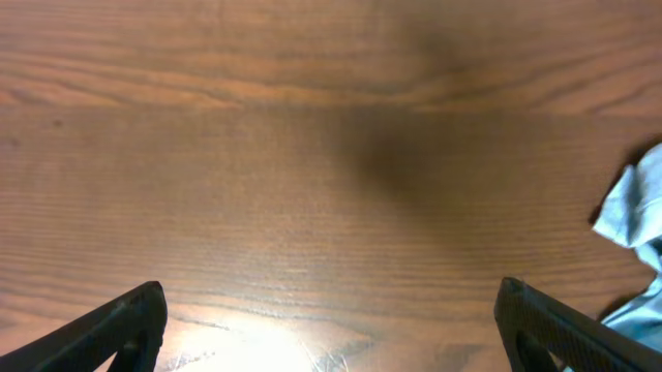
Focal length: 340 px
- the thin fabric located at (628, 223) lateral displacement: 22.7 centimetres right
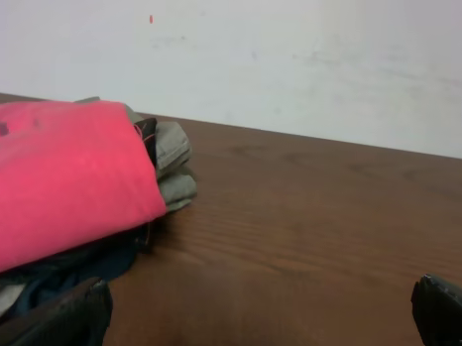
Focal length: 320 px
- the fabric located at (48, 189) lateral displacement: 13.8 centimetres left
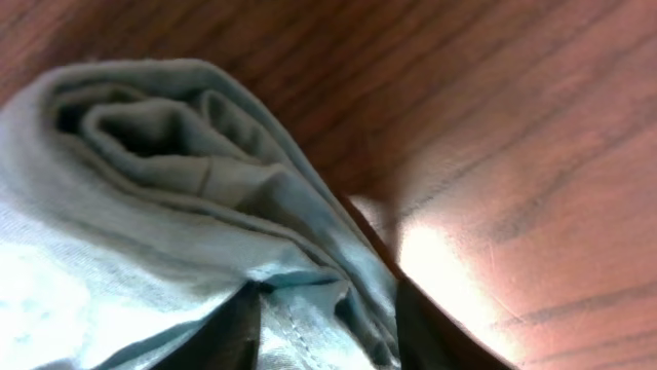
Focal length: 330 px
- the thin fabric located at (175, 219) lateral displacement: 3.4 centimetres left
